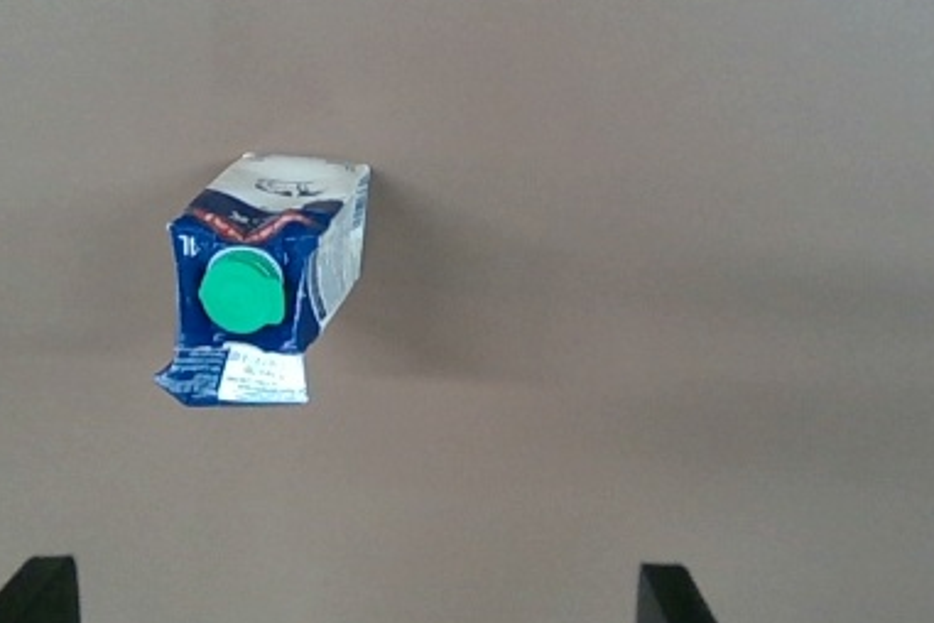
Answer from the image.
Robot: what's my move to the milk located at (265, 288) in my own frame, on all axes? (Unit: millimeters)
left 51, up 18, forward 209
